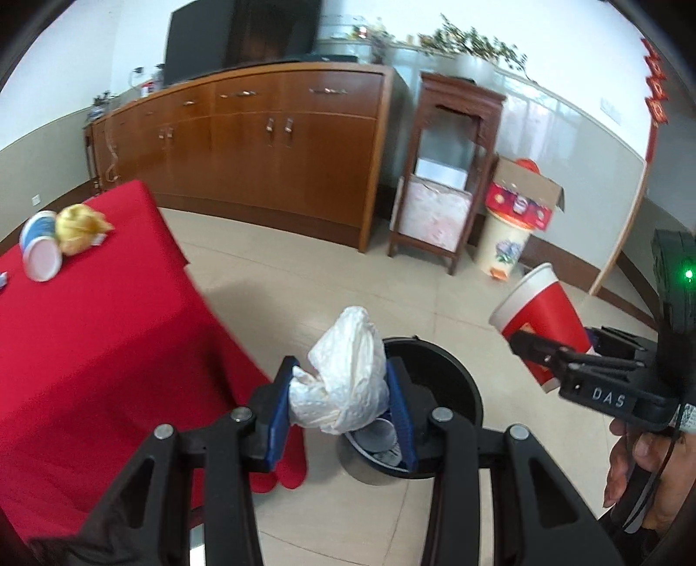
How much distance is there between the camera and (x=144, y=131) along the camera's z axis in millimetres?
1035

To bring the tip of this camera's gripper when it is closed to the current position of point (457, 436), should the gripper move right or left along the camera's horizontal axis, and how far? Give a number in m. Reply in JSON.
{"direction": "right", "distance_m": 0.036}

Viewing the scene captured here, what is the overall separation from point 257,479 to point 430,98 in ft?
3.60

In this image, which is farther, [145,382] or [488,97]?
[488,97]

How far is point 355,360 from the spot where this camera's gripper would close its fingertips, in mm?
26

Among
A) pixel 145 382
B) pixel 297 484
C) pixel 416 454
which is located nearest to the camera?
pixel 416 454

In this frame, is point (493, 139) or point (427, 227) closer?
point (493, 139)

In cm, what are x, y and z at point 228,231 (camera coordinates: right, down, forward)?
(-53.7, -31.1, 116.4)

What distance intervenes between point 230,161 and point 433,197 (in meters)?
0.91

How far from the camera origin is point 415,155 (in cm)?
83.3

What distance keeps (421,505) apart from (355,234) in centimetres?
98.4

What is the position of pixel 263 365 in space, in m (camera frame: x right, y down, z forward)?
(-0.199, 0.176, 0.654)

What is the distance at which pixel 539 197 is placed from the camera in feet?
2.65

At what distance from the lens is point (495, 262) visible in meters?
1.07

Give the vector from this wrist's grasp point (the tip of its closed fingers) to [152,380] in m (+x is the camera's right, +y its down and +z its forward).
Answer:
(-0.130, 0.023, 0.014)

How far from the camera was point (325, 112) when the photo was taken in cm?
80.7

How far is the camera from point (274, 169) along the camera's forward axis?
1012 mm

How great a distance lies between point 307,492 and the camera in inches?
16.70

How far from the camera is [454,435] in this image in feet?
0.22

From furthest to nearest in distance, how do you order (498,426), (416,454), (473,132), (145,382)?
(473,132)
(498,426)
(145,382)
(416,454)

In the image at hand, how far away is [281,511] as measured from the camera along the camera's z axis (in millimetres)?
386

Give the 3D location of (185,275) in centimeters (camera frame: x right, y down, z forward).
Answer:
(-13.4, -1.8, 20.1)

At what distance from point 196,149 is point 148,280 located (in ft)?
4.14

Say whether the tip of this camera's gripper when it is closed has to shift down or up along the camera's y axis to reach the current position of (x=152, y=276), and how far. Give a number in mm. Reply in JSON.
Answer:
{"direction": "up", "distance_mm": 52}

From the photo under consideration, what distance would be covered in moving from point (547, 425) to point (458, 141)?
1.24m

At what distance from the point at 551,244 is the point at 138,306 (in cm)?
169.9
